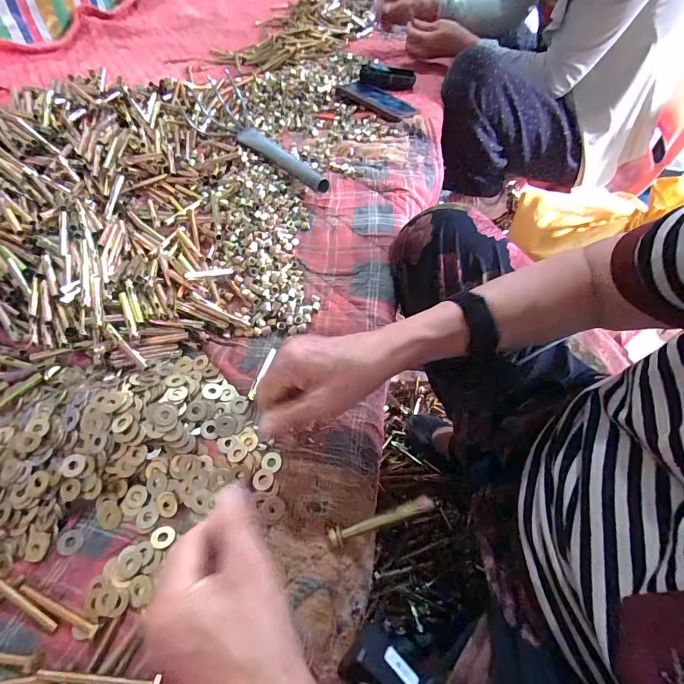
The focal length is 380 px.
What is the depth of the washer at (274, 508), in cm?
33.3
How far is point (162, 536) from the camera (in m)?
0.323
